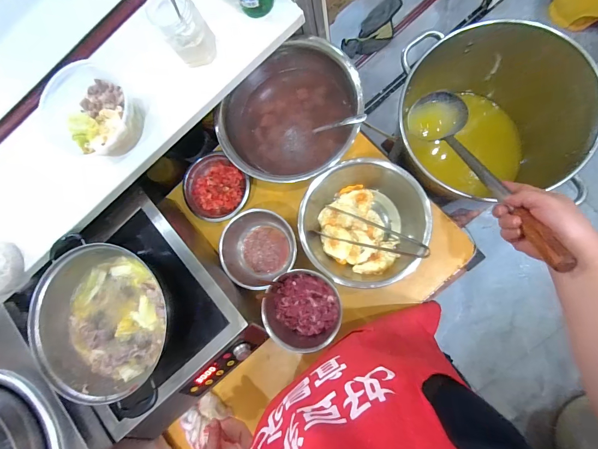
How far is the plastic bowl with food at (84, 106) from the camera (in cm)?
56.6
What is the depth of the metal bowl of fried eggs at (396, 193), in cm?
65.5
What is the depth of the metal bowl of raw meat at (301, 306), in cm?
65.8
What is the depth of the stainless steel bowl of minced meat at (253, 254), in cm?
71.2
